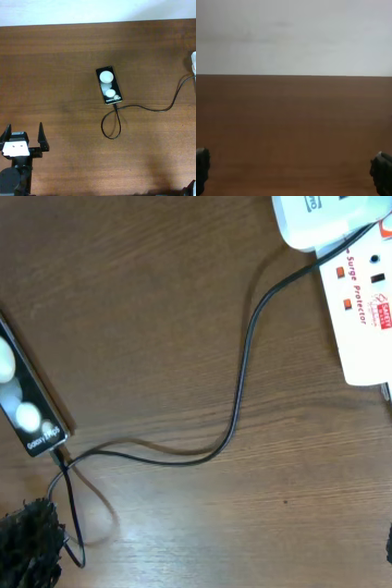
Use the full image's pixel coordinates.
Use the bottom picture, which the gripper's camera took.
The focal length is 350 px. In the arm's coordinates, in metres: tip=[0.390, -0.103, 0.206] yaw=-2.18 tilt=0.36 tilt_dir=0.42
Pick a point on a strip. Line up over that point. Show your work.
Strip: pixel (380, 316)
Going straight down, the gripper lands at: (311, 372)
Error right in the image ≈ 0.047 m
Error up in the image ≈ 0.048 m
Image right, in the arm's axes = (cos(yaw), sin(yaw)) = (cos(-2.18), sin(-2.18)) = (-0.572, -0.820)
Image up, in the arm's axes = (-sin(yaw), cos(yaw)) = (0.820, -0.572)
Move = error right × image right + error up × image up = 0.047 × (-0.572, -0.820) + 0.048 × (0.820, -0.572) = (0.012, -0.066) m
Target = tip + move = (0.390, -0.103) + (0.012, -0.066) = (0.402, -0.169) m
Length of the move = √(0.012² + (-0.066)²) = 0.067 m
Lined up before the move (within 0.02 m)? 0.067 ≥ 0.02, so no
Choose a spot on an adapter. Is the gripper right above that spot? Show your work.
Adapter: pixel (326, 215)
Going straight down, the gripper lands at: (311, 372)
Error right in the image ≈ 0.009 m
Error up in the image ≈ 0.108 m
Image right, in the arm's axes = (cos(yaw), sin(yaw)) = (cos(-2.18), sin(-2.18)) = (-0.572, -0.820)
Image up, in the arm's axes = (-sin(yaw), cos(yaw)) = (0.820, -0.572)
Move = error right × image right + error up × image up = 0.009 × (-0.572, -0.820) + 0.108 × (0.820, -0.572) = (0.083, -0.069) m
Target = tip + move = (0.390, -0.103) + (0.083, -0.069) = (0.473, -0.172) m
Length of the move = √(0.083² + (-0.069)²) = 0.108 m
Lined up (within 0.02 m)? 0.108 ≥ 0.02, so no
